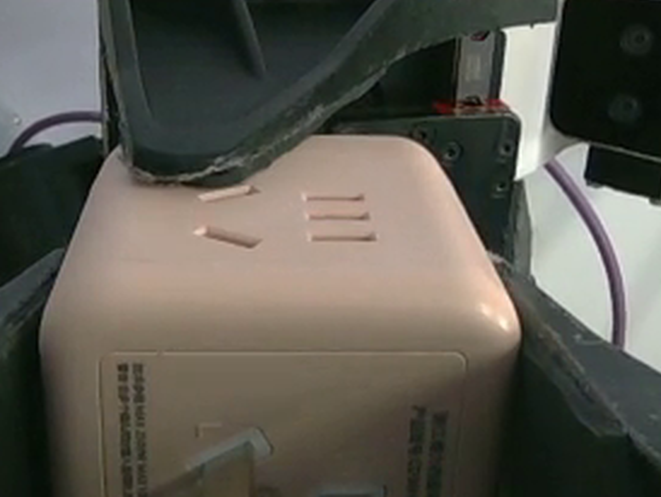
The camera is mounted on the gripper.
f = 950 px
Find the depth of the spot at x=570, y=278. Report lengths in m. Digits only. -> 1.191
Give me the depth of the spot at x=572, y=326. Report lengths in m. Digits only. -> 0.113
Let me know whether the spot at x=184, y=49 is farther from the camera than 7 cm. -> yes
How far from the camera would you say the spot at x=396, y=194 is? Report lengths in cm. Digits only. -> 13.4
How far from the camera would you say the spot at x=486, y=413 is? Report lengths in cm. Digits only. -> 11.3
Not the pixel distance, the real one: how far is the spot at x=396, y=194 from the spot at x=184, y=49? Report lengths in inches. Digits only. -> 2.1
